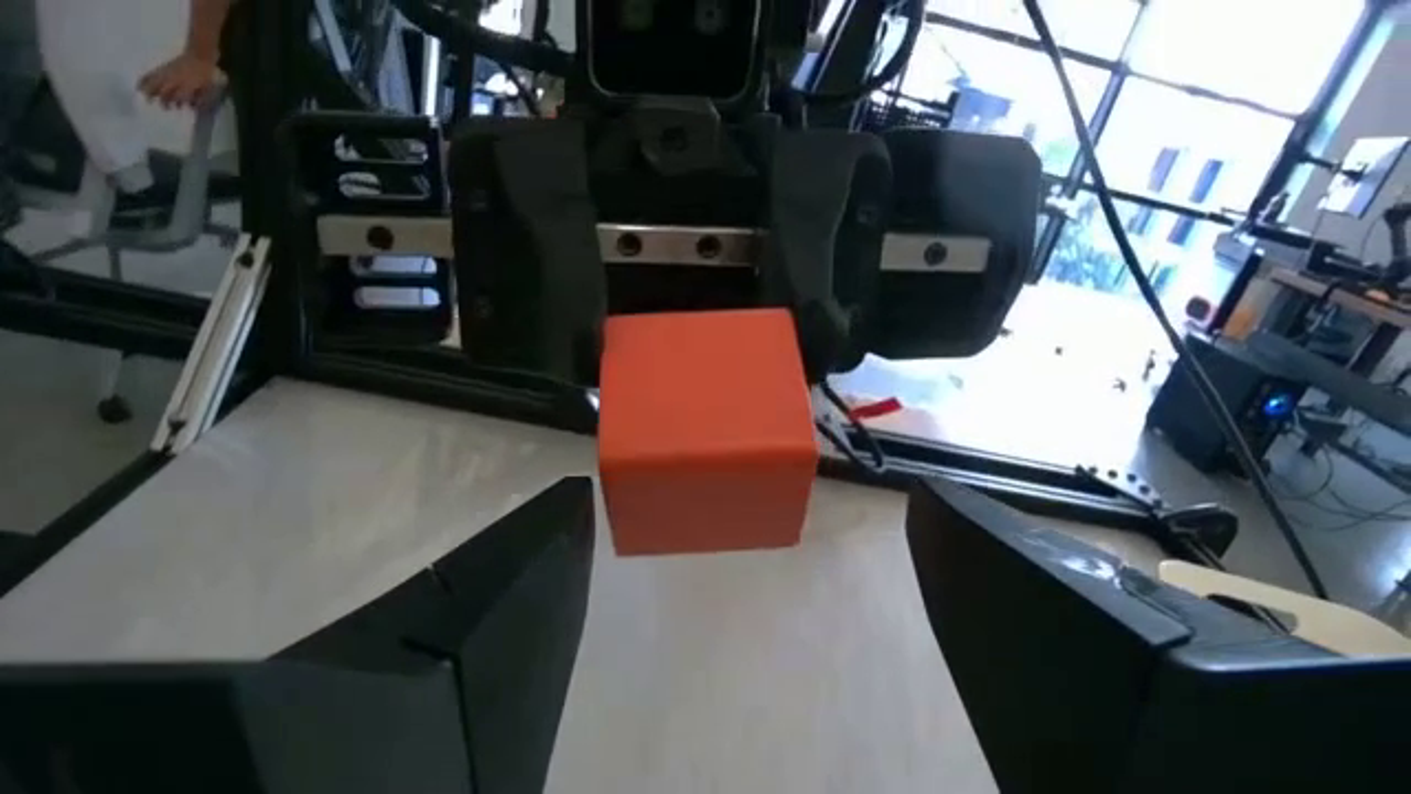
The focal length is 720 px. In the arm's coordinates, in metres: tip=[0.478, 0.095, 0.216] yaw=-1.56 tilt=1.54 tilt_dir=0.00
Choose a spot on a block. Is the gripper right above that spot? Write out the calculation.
Block: at (708, 448)
Spot straight below the gripper: (771, 512)
Error right in the image: about -0.013 m
Error up in the image: about -0.008 m, ignoring height (the point only appears above the landing spot because of the viewpoint)
Image right, in the arm's axes = (cos(yaw), sin(yaw)) = (cos(-1.56), sin(-1.56)) = (0.011, -1.000)
Image up, in the arm's axes = (-sin(yaw), cos(yaw)) = (1.000, 0.011)
Move = error right * image right + error up * image up = -0.013 * (0.011, -1.000) + (-0.008) * (1.000, 0.011) = (-0.008, 0.013) m
New position = tip + move = (0.478, 0.095) + (-0.008, 0.013) = (0.470, 0.108) m
Length of the move = sqrt((-0.008)^2 + 0.013^2) = 0.015 m
Lined up (within 0.02 m)? 0.015 < 0.02, so yes
